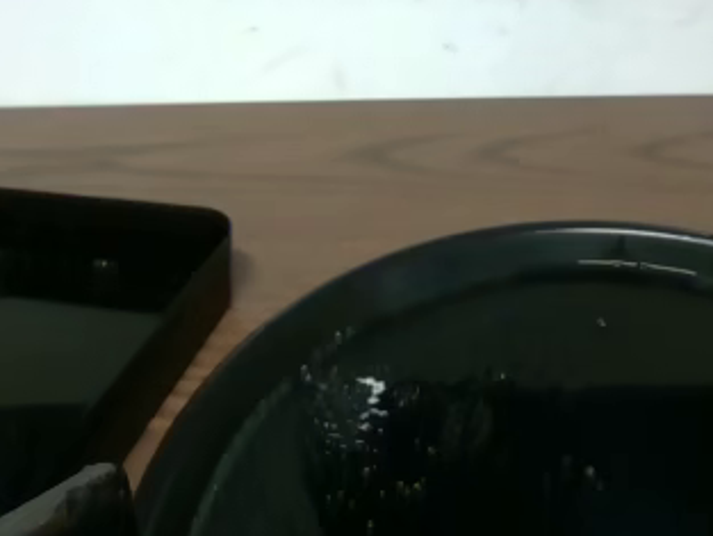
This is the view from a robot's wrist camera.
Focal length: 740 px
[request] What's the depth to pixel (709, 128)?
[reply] ~52.1 centimeters
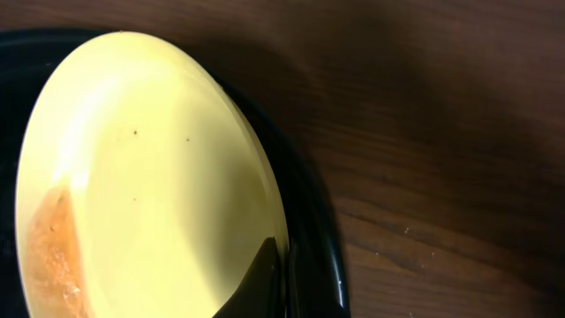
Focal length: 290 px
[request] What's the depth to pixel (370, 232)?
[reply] ~19.2 centimeters
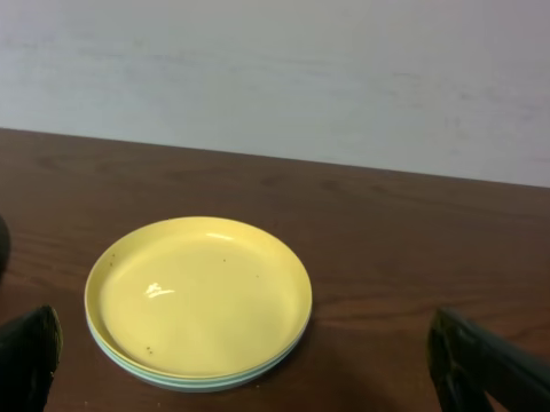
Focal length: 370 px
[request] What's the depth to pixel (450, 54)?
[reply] ~53.7 centimeters
